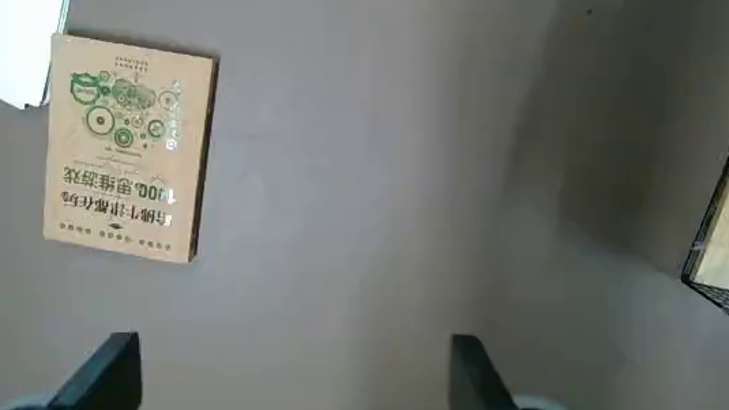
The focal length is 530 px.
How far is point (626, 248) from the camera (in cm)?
57.5
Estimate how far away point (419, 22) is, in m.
0.540
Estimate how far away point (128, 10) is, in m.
0.555
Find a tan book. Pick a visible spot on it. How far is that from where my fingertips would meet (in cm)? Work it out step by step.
Where the fingertips would meet: at (298, 342), depth ≈ 15.6 cm
Tan book: at (131, 147), depth ≈ 56.8 cm
Ahead = object depth - fingertip depth = 56.8 - 15.6 = 41.2 cm
Right of the fingertips ≈ -20.2 cm
Down from the fingertips ≈ -7.6 cm
Total distance = √(ahead² + right² + down²) = √(41.2² + (-20.2)² + (-7.6)²) = 46.5 cm
